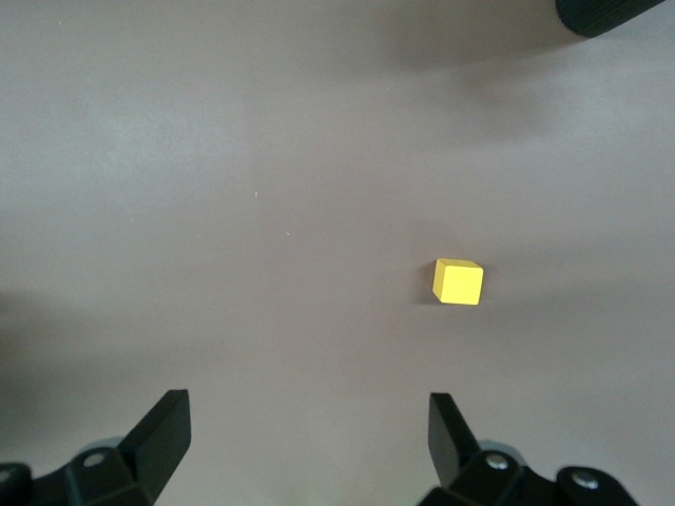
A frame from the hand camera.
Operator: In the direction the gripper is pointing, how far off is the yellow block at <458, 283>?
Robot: 353 mm
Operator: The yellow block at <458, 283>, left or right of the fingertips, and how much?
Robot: 164 mm right
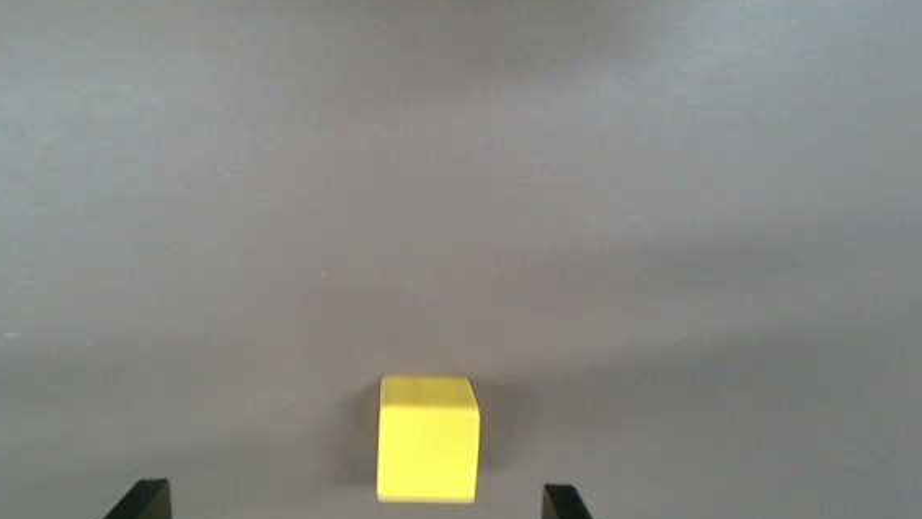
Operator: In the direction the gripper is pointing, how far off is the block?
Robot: 142 mm
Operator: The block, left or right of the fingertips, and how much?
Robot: 24 mm right
